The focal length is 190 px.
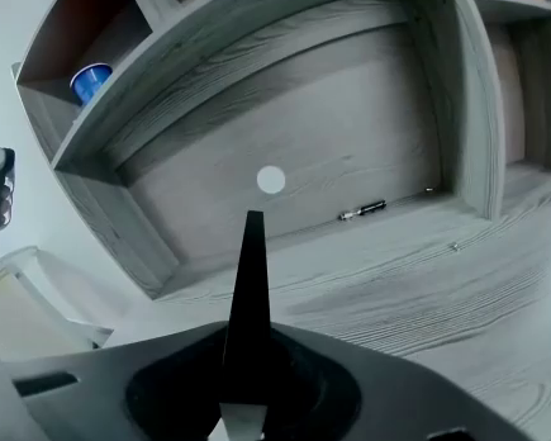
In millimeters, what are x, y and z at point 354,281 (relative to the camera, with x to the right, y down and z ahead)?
(99, 75, 225)

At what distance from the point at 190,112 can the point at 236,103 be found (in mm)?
82

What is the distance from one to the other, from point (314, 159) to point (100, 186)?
0.429m

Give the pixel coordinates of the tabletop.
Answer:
(459,292)

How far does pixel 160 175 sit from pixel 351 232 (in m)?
0.382

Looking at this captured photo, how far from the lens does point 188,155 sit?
0.324 meters

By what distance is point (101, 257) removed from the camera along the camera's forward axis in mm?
519

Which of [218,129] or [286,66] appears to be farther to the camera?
[218,129]

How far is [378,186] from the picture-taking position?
1.060ft

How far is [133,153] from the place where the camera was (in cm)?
32.1

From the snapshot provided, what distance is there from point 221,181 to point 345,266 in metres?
0.257

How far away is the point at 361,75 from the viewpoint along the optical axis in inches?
9.47

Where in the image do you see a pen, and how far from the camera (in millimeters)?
[364,210], 337 millimeters

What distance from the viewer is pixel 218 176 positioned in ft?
1.121

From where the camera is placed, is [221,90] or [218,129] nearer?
[221,90]

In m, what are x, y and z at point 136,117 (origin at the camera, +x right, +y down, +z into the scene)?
(-0.245, -0.192, 0.271)

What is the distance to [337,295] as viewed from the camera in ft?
0.715

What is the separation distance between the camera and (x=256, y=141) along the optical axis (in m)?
0.306

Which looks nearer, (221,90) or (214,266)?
(221,90)
